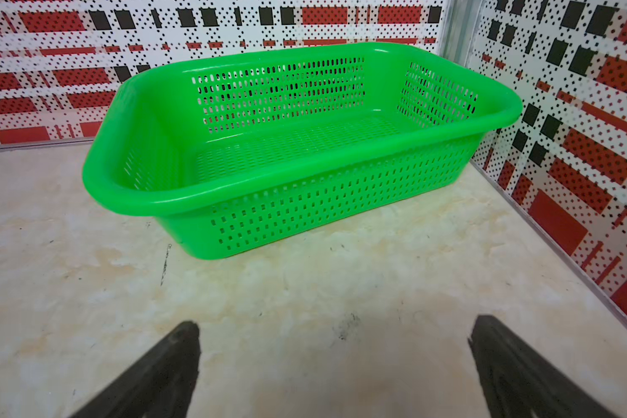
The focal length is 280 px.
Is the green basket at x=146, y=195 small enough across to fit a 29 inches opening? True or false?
True.
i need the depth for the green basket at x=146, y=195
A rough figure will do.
17 centimeters.
